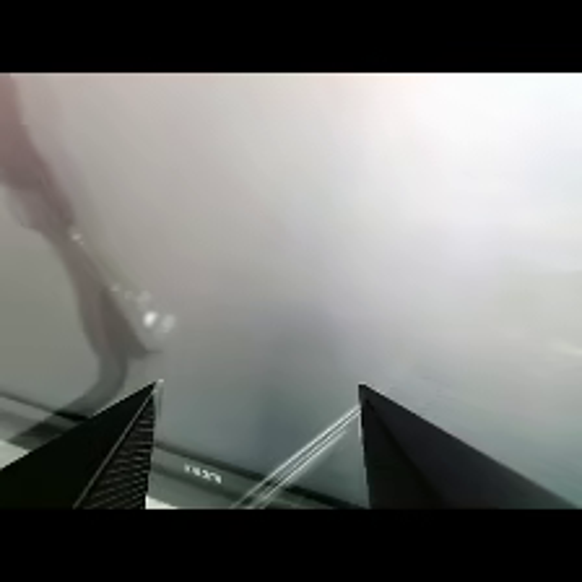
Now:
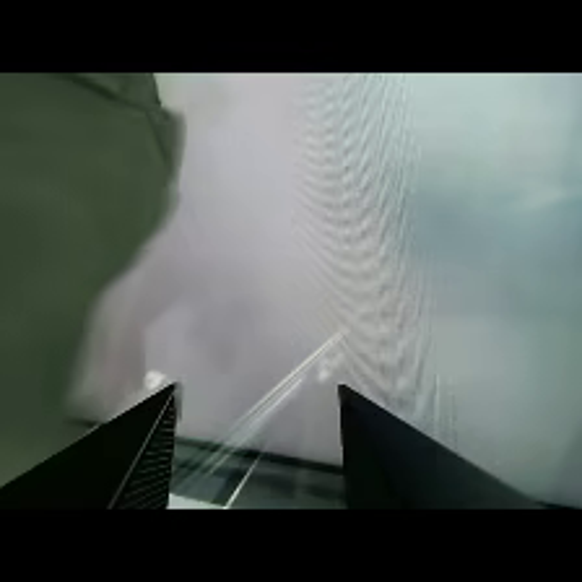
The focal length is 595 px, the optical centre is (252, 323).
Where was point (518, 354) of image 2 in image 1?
out of view
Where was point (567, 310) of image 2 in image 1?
out of view
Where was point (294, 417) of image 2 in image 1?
hidden
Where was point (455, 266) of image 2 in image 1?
out of view
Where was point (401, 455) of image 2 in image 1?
on the gripper
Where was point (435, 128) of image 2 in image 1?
out of view
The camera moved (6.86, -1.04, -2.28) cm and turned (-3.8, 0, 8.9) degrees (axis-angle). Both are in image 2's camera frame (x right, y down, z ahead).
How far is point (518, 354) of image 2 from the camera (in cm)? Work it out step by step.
Match in image 1: out of view, so can't triangulate
Depth by eye: about 26.5 cm
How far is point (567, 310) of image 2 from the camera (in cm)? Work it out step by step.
Match in image 1: out of view, so can't triangulate
Depth by eye: about 25.0 cm
